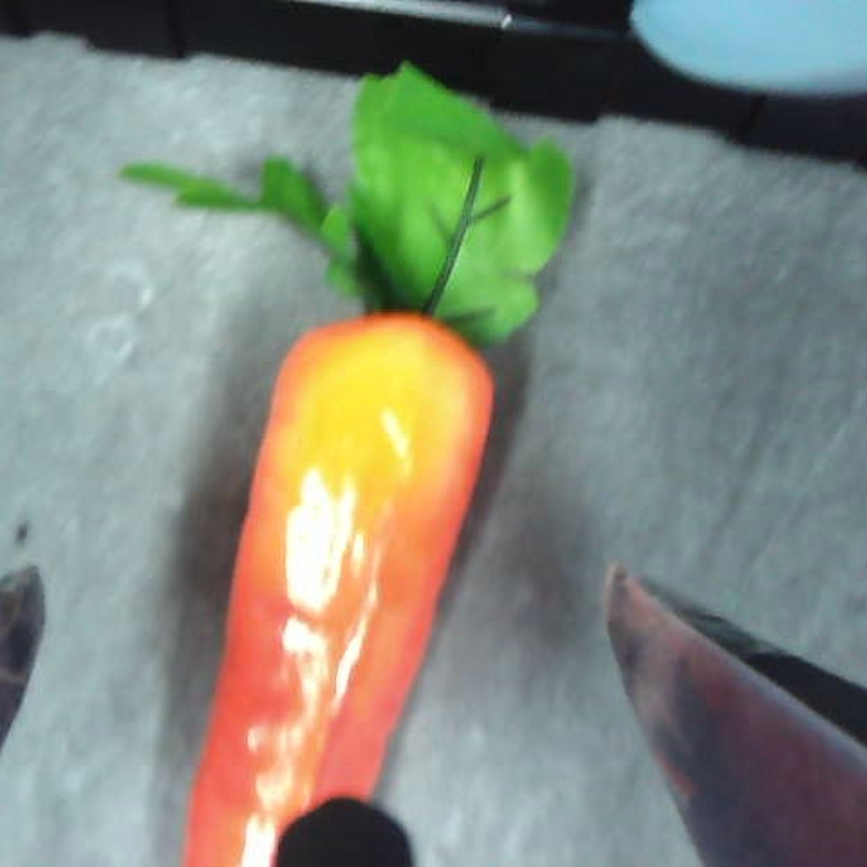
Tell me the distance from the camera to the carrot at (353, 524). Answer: 12.8 centimeters
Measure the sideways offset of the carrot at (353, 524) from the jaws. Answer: Right by 0.4 centimeters
